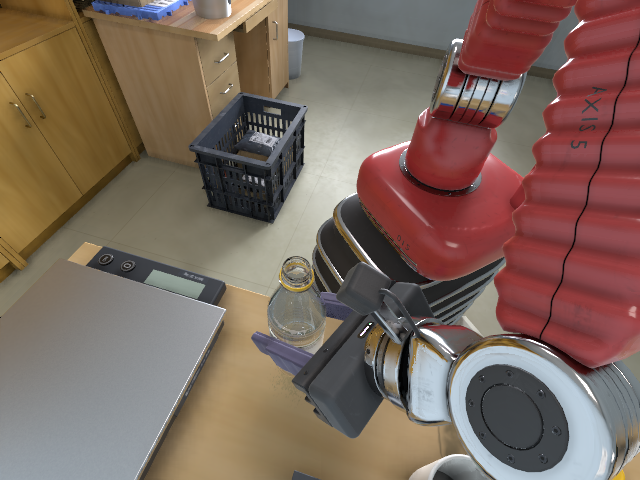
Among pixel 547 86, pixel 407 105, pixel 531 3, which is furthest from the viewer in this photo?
pixel 547 86

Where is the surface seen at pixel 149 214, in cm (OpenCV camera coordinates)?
(-86.7, -13.0, 169.7)

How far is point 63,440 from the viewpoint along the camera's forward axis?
36.4cm

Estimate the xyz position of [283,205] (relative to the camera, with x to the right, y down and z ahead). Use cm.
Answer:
(-19.6, -18.5, 179.4)

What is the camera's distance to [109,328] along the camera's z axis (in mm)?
446

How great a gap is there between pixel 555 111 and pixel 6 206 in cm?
178.7

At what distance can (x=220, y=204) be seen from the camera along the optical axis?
5.701ft

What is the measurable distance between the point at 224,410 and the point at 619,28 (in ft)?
1.63

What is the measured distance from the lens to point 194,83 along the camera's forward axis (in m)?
1.53

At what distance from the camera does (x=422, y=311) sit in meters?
0.29

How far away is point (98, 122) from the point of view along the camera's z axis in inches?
64.18

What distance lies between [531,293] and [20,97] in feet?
5.78

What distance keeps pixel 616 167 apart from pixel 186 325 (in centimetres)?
46.3

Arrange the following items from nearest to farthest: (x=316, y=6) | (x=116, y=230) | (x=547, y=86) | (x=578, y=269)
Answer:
(x=578, y=269) < (x=116, y=230) < (x=547, y=86) < (x=316, y=6)

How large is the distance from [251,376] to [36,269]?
1.52 m

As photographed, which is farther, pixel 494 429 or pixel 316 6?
pixel 316 6

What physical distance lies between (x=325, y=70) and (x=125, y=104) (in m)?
1.69

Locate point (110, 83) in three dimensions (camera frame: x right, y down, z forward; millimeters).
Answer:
(-1029, -769, 1639)

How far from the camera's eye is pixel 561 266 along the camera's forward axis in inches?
6.13

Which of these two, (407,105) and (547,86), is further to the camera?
(547,86)

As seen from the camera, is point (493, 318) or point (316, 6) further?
point (316, 6)

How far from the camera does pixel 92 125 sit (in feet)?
5.26

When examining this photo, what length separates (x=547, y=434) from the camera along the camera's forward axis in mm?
146
